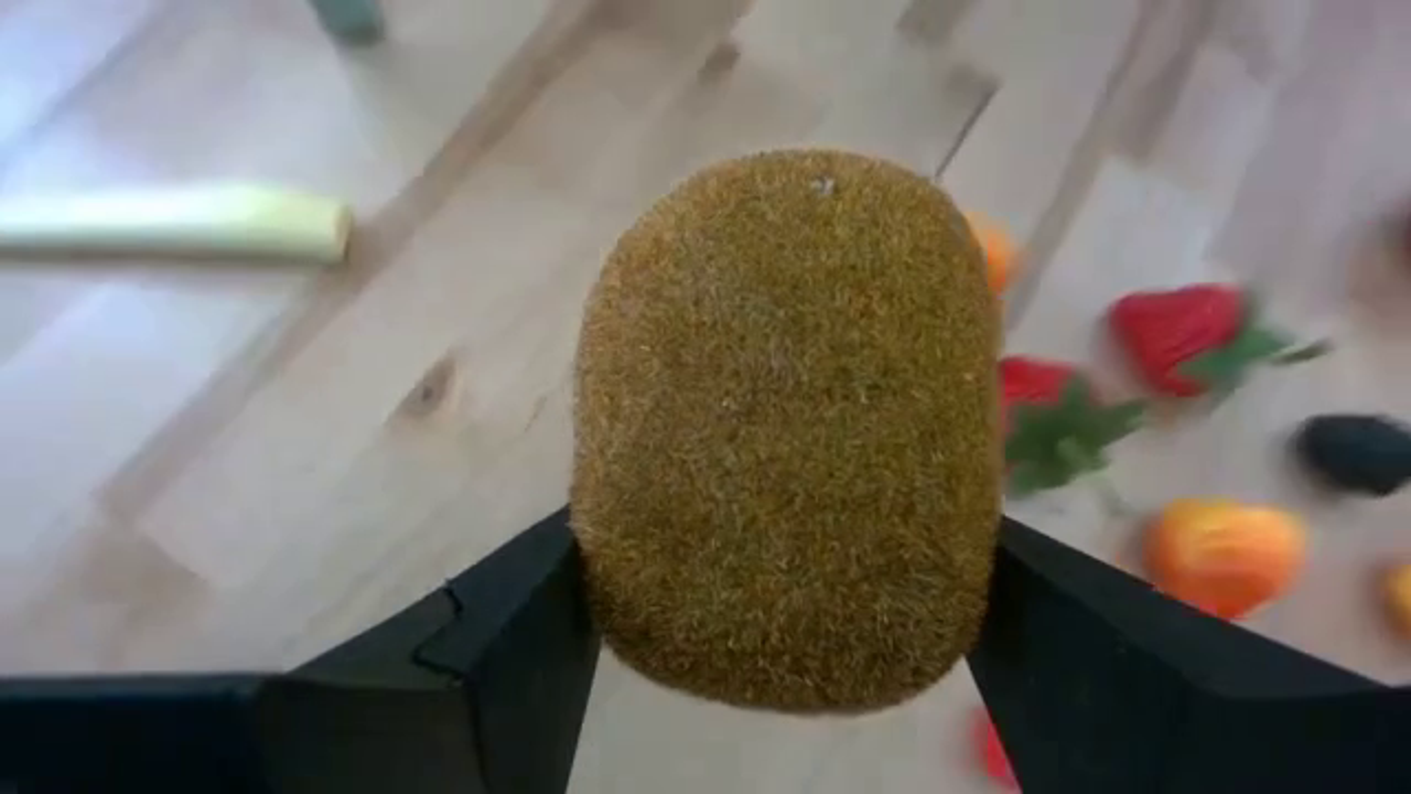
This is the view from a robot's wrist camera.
Compared with the small fruit @ (x=1226, y=548), is the kiwi on the right or the left in the picture?
A: left B: right
Answer: A
The kiwi is the target. Which way does the strawberry @ (x=1193, y=338) have to move in the image to reach it, right or left?
A: right B: left
Answer: B
To get to the small fruit @ (x=1226, y=548), does the kiwi need to travel up or down in the frame?
A: up B: down
Answer: B
With respect to the strawberry @ (x=1193, y=338), does the small fruit @ (x=1226, y=548) appear down or up in the frame?
A: down B: up
Answer: A
